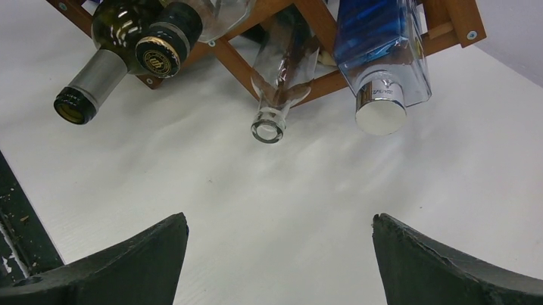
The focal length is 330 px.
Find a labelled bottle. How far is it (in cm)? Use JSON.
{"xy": [285, 64], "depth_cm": 33.2}
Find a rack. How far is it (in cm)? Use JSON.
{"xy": [454, 22], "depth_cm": 27.6}
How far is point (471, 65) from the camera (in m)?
0.55
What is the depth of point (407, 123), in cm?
43.9
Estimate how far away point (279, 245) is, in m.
0.31
